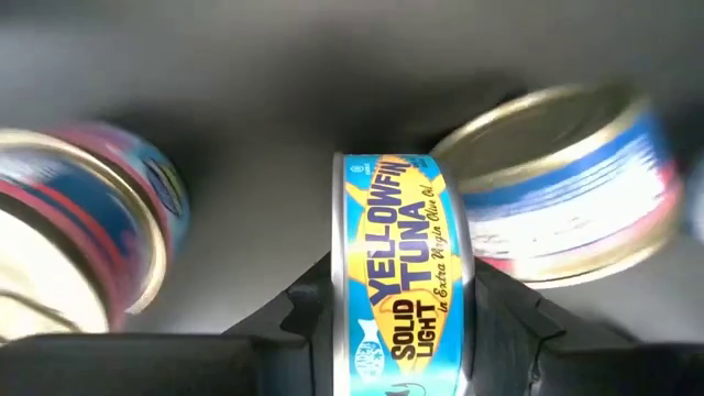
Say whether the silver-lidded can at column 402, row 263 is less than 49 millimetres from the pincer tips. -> Yep.
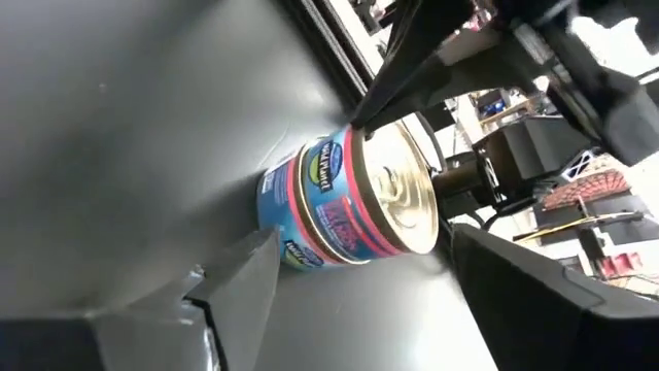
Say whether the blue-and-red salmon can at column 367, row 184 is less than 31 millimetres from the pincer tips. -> Nope.
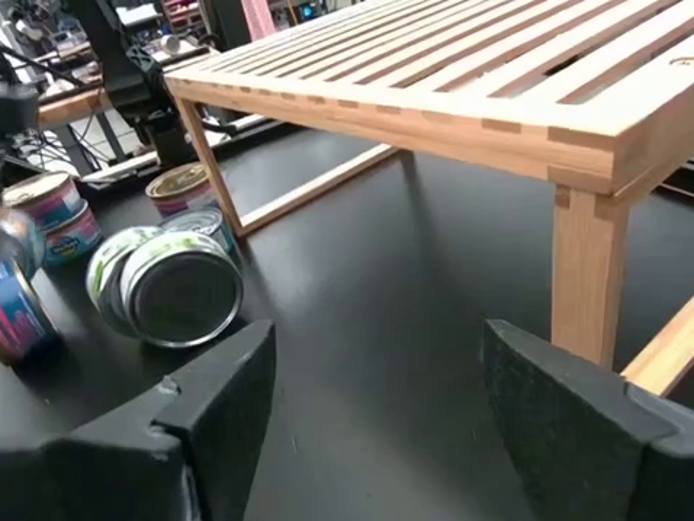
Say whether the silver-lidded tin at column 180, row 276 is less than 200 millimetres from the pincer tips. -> Nope.
